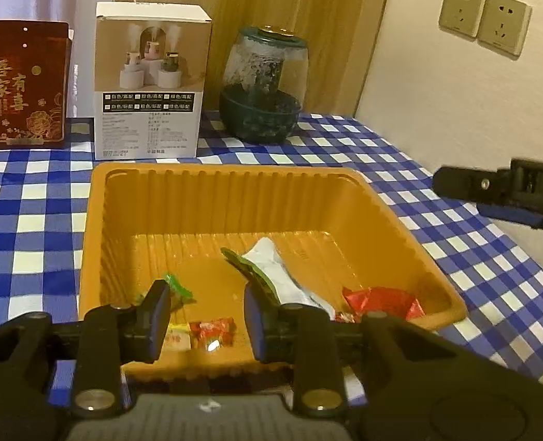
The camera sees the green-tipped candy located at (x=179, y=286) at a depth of 30.7 centimeters.
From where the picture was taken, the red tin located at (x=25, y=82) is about 36.3 centimeters away.
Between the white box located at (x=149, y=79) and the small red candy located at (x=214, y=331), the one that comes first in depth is the small red candy.
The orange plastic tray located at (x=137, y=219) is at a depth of 34.4 centimeters.
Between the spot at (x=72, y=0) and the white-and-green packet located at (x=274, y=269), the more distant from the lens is the spot at (x=72, y=0).
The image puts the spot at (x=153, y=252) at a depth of 34.0 centimeters.
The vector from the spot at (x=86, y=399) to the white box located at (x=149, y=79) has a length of 41.3 centimeters.
